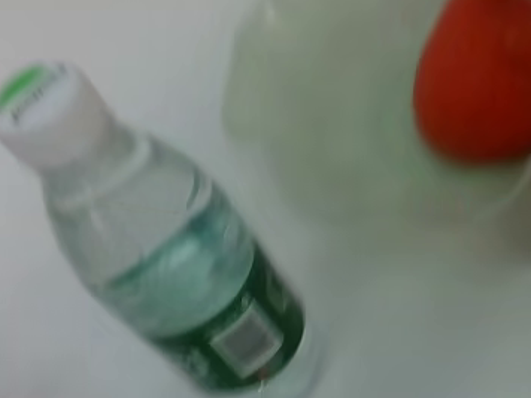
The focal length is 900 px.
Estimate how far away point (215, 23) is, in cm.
60.3
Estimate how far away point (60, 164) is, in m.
0.285
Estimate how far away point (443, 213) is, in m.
0.436
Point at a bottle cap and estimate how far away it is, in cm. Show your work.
Location: (51, 117)
Edge pixels: (13, 153), (88, 79)
Span in pixels = sqrt((88 - 13)^2 + (153 - 79)^2) = 105 px
Physical span: about 3.3 cm
Distance = focal length * physical span / span in pixels = 900 * 3.3 / 105 = 28.3 cm
